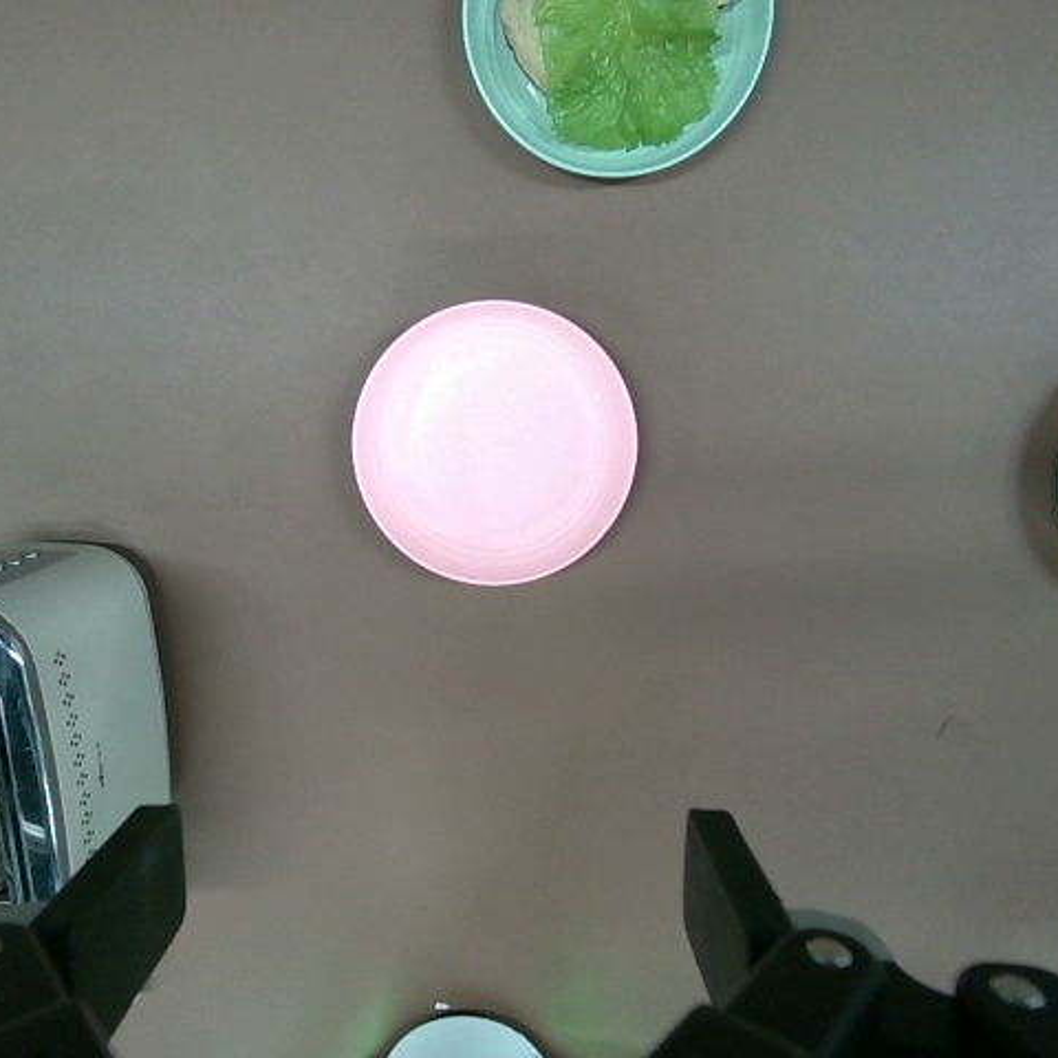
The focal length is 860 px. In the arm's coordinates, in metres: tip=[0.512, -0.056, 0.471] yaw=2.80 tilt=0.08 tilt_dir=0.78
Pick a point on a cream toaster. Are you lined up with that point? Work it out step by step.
Cream toaster: pixel (23, 640)
Where the gripper would land: (495, 522)
Offset right in the image ≈ -0.269 m
Offset up in the image ≈ -0.044 m
Image right, in the arm's axes = (cos(yaw), sin(yaw)) = (cos(2.80), sin(2.80)) = (-0.942, 0.335)
Image up, in the arm's axes = (-sin(yaw), cos(yaw)) = (-0.335, -0.942)
Move = offset right * image right + offset up * image up = -0.269 * (-0.942, 0.335) + (-0.044) * (-0.335, -0.942) = (0.268, -0.049) m
Goal = tip + move = (0.512, -0.056) + (0.268, -0.049) = (0.780, -0.105) m
Length of the move = sqrt(0.268^2 + (-0.049)^2) = 0.272 m
Lined up (within 0.02 m)? 0.272 >= 0.02, so no
